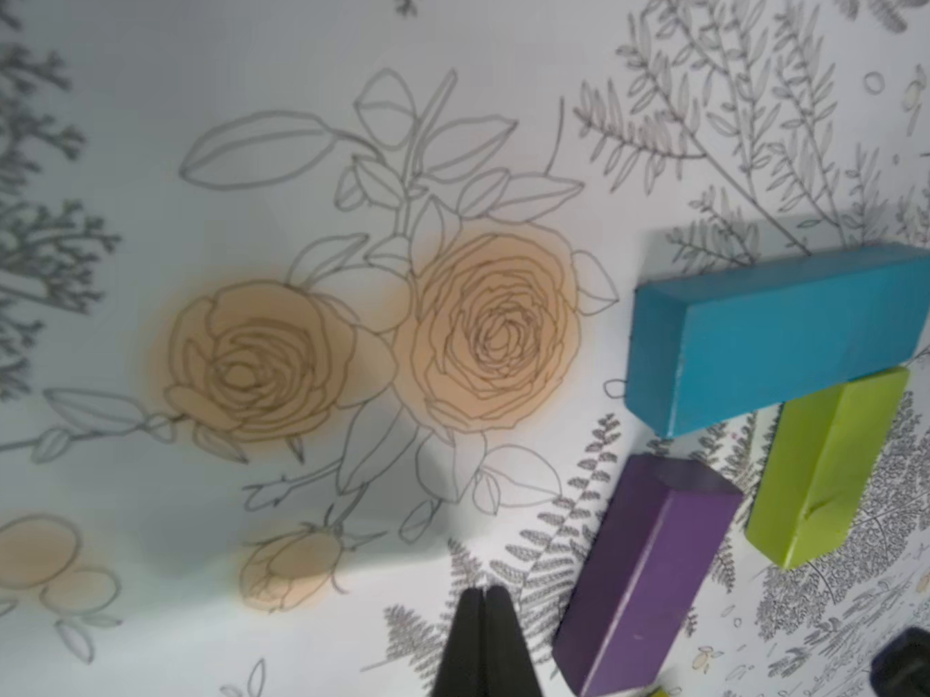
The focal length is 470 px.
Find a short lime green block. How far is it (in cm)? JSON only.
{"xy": [832, 429], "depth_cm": 12.6}
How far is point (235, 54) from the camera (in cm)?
6.0
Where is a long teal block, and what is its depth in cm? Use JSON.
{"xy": [749, 337], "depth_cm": 9.9}
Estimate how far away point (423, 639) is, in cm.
11.0
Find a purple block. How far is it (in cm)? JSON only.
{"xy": [671, 507], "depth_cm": 10.7}
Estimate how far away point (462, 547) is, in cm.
10.5
